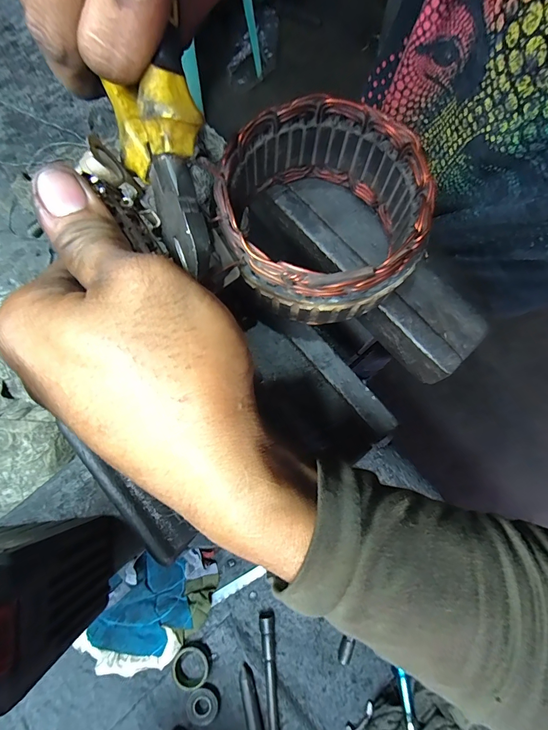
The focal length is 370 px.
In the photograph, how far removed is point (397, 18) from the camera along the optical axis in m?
1.501

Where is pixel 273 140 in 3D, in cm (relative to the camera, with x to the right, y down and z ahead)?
(0.0, -12.7, 20.5)

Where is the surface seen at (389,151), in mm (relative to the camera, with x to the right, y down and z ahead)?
(64, -119, 203)

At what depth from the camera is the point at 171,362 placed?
105mm

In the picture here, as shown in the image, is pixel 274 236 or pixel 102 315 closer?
pixel 102 315

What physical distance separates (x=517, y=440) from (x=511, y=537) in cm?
144.8

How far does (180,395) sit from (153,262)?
0.143ft

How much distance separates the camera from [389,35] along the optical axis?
155.6cm

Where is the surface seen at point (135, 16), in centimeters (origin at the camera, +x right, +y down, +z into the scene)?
(-4.5, -11.4, 11.9)

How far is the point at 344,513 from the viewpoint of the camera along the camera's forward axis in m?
0.115

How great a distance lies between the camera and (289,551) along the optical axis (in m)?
0.105

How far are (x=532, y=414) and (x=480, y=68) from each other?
1461 mm

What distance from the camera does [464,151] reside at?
9.75 inches

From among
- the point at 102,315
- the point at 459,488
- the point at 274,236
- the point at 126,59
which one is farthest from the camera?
the point at 459,488

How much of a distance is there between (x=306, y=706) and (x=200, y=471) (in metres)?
0.481

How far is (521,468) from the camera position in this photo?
130.8 centimetres

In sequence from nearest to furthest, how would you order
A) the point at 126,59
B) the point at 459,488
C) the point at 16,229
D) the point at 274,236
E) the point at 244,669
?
the point at 126,59, the point at 274,236, the point at 244,669, the point at 16,229, the point at 459,488

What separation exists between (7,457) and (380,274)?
16.66 inches

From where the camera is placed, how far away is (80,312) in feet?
0.351

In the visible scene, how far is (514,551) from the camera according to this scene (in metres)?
0.139

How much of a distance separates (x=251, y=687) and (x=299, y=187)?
1.670 feet

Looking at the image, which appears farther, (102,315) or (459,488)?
(459,488)

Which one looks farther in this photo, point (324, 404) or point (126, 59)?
point (324, 404)
